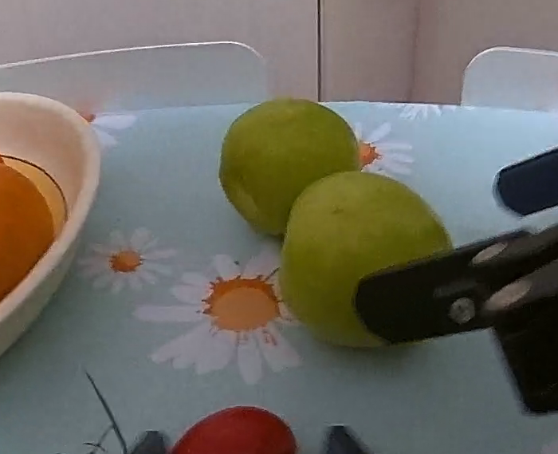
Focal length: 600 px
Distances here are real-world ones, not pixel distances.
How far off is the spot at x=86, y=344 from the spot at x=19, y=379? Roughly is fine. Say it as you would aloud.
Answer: Three centimetres.
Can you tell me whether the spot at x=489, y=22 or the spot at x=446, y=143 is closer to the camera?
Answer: The spot at x=446, y=143.
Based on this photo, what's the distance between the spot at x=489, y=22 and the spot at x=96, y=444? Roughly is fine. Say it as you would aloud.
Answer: Seventy-six centimetres.
